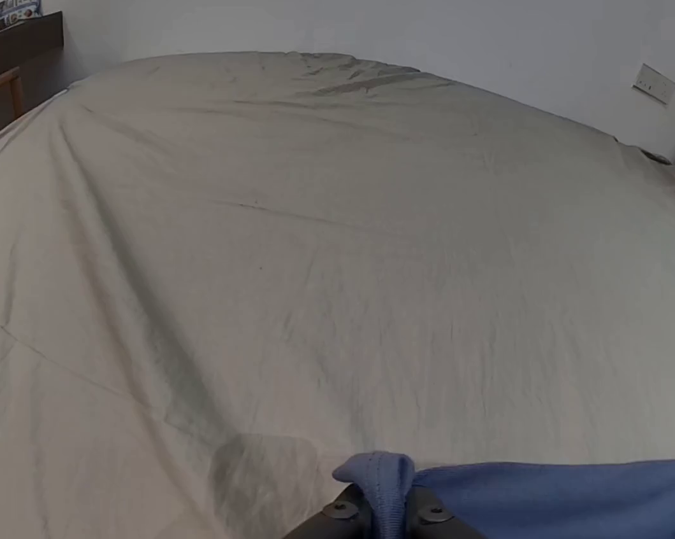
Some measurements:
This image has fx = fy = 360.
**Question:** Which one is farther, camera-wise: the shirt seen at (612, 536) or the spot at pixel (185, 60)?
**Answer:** spot at pixel (185, 60)

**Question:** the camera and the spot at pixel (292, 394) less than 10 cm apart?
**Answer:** No

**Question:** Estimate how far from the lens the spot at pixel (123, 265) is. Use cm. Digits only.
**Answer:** 26.2

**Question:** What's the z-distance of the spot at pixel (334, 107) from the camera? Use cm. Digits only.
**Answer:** 58.5

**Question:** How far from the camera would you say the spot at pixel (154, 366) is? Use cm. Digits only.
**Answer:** 19.8

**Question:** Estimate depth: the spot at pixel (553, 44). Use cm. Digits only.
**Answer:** 84.1

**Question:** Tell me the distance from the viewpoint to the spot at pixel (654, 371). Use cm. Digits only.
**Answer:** 22.3

